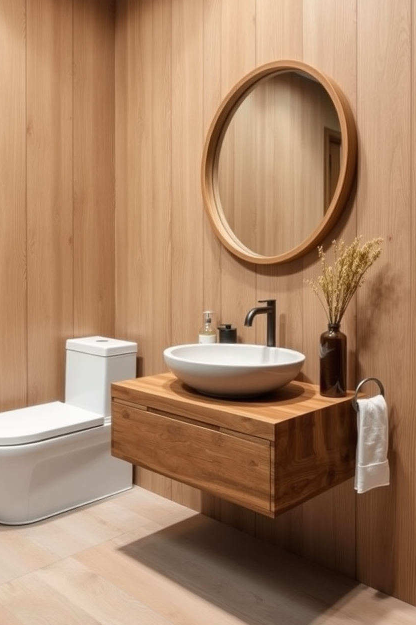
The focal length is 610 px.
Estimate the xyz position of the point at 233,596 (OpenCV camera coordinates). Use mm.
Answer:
(85, 965, 2074)

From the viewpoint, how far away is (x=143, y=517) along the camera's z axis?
267 centimetres

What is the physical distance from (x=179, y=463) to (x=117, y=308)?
4.21 feet

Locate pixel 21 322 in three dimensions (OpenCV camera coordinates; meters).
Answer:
(-0.88, 0.05, 2.83)

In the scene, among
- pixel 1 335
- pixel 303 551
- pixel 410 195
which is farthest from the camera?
pixel 1 335

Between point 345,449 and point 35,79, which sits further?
point 35,79

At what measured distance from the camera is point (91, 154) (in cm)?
303

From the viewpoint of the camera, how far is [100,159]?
307 centimetres

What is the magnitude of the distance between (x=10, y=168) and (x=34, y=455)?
129 cm

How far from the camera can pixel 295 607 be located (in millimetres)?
2011

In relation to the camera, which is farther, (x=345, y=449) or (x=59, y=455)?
(x=59, y=455)

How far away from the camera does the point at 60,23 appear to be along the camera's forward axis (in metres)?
2.87

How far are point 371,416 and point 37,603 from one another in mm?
1255

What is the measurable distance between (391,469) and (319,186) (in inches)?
40.4

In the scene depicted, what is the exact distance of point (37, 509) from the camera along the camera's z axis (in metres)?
2.58

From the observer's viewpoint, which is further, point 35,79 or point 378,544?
point 35,79

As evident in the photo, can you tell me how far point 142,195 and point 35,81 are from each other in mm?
713

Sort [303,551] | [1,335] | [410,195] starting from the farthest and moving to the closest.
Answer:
[1,335]
[303,551]
[410,195]

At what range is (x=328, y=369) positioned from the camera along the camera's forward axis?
2.03 metres

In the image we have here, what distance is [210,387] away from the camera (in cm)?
199

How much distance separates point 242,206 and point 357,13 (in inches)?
31.7

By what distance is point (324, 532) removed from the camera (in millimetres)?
2266

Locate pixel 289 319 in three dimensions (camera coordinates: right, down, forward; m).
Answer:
(0.31, 0.03, 2.35)
